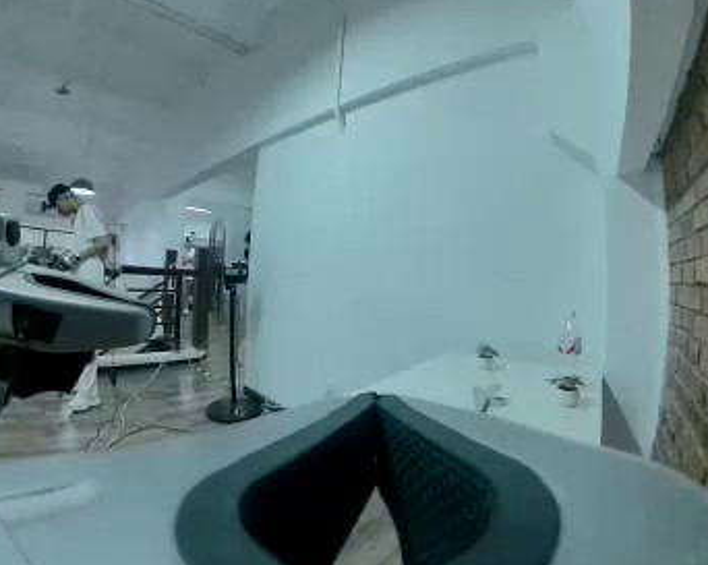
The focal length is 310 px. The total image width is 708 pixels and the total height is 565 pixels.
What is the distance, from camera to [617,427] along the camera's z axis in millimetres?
796

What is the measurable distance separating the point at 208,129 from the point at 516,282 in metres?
3.589

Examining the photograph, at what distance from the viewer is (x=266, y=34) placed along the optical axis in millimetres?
2515

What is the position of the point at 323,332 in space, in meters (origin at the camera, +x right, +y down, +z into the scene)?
(-0.185, 0.307, 1.941)

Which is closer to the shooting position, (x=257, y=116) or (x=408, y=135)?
(x=408, y=135)

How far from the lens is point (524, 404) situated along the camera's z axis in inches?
27.71

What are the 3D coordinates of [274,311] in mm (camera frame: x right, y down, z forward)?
(-588, 218, 2309)

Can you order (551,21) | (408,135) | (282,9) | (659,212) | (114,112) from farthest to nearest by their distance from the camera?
(114,112) → (282,9) → (408,135) → (551,21) → (659,212)

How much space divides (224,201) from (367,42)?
2.449 m

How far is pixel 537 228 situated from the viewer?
1.116 m

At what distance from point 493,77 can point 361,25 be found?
43.10 inches

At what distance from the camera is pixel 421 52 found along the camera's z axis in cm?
140.1

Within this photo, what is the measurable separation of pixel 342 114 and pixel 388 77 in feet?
1.344

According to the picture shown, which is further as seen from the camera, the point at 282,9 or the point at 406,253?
the point at 282,9

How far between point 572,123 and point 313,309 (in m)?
1.698

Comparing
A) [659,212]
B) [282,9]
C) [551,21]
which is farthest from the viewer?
[282,9]

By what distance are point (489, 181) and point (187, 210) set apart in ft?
13.307

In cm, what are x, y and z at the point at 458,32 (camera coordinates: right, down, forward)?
(52.2, -126.8, 124.8)

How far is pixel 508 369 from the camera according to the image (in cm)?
99.9

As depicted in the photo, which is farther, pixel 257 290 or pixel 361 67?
pixel 257 290

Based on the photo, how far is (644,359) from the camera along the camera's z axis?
0.753m

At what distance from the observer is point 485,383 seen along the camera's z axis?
2.882 ft

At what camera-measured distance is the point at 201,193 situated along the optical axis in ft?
12.373
